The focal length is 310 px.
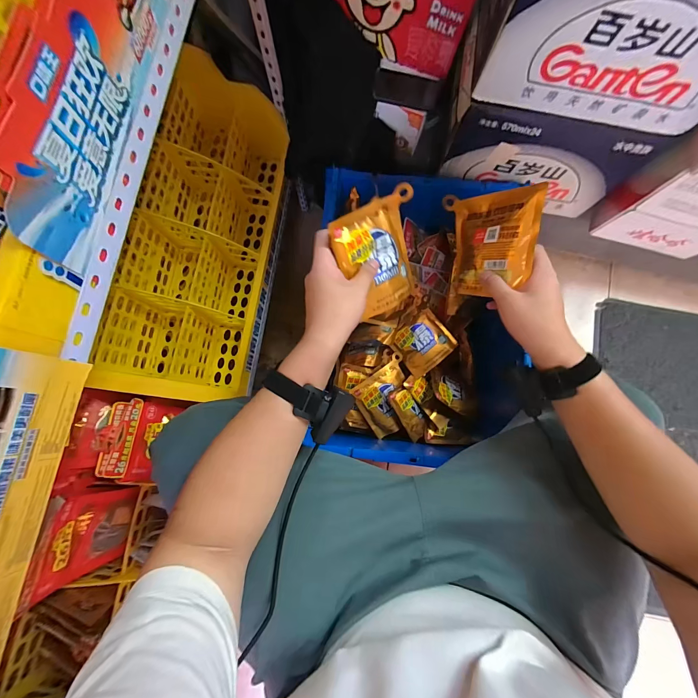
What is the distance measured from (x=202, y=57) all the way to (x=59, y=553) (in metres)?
0.904

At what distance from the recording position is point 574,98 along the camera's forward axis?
1.641 ft

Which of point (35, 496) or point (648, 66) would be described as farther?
point (648, 66)

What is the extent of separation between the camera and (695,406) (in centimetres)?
95.5

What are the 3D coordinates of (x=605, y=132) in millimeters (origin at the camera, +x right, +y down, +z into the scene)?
(447, -376, 551)

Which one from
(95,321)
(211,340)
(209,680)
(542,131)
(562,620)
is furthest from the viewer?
(211,340)

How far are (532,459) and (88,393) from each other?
2.166ft

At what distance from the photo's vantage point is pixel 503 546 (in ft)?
1.306

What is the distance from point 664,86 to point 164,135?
84.3 centimetres

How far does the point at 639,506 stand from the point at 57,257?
561 millimetres

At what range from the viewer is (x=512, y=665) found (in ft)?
0.881

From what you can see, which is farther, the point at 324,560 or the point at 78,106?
the point at 324,560

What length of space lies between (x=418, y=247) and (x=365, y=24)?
440 mm

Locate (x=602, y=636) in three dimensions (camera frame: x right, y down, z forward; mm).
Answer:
(283, 322, 343)

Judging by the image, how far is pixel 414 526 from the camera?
409 mm

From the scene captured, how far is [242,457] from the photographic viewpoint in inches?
12.03

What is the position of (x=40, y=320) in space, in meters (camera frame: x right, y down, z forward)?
(-0.221, -0.020, 0.224)

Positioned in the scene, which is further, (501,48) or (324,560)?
(501,48)

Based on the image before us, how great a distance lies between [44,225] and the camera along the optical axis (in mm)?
219

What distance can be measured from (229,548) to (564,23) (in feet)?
2.408

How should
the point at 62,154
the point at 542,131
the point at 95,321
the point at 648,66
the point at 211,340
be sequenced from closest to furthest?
the point at 62,154
the point at 95,321
the point at 648,66
the point at 542,131
the point at 211,340

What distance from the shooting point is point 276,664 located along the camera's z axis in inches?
13.14

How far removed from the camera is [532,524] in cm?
39.7
